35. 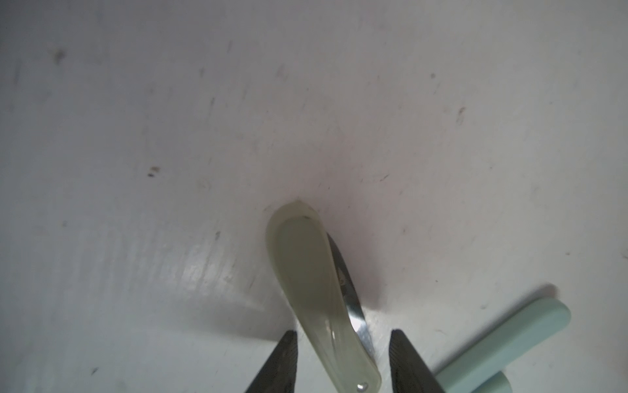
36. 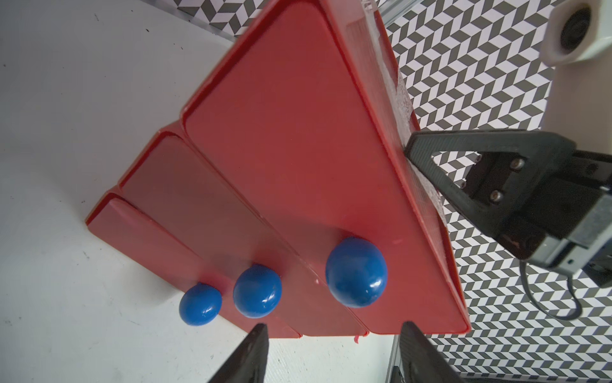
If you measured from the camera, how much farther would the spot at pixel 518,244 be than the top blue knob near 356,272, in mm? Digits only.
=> 22
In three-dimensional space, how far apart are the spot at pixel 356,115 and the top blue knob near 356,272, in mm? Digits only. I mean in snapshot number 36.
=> 69
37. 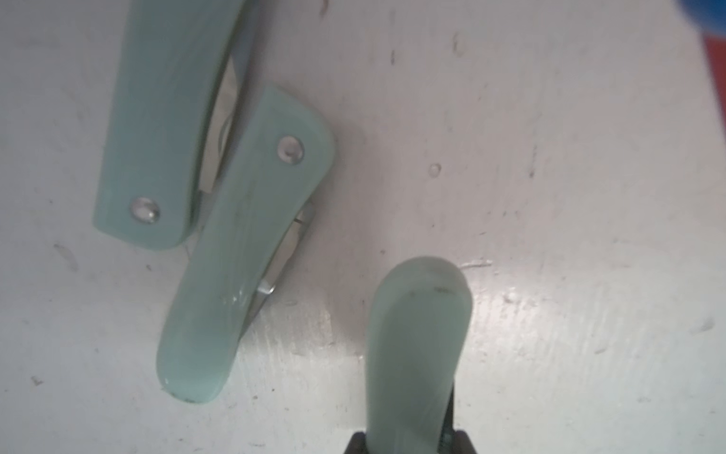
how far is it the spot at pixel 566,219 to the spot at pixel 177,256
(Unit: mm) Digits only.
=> 119
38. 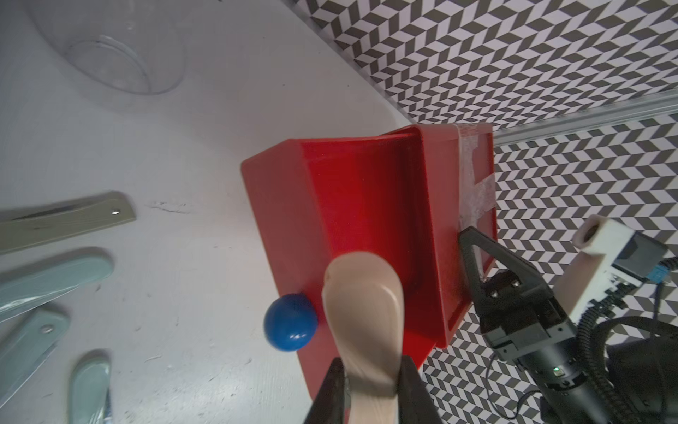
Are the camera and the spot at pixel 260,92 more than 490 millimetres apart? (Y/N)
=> N.
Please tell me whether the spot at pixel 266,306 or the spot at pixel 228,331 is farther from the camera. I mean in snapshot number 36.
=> spot at pixel 228,331
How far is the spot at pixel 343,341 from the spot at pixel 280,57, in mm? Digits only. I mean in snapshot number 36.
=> 441
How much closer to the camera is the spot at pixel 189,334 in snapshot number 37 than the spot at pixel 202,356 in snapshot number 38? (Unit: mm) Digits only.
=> 176
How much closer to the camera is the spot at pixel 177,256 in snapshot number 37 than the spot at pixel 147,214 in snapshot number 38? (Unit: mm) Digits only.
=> 135
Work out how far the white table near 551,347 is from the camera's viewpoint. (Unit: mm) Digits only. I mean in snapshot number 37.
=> 110
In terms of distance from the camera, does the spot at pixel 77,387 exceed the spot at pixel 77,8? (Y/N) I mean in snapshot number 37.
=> Y.
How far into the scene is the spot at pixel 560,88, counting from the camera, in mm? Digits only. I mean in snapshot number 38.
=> 479
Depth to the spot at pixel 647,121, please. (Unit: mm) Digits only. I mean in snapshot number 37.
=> 88
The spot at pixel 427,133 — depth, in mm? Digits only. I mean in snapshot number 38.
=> 185
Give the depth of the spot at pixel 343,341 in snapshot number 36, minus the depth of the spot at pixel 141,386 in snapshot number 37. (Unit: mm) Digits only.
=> 286
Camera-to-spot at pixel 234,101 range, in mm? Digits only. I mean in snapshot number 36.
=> 80
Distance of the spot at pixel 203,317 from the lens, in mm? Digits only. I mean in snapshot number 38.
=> 271
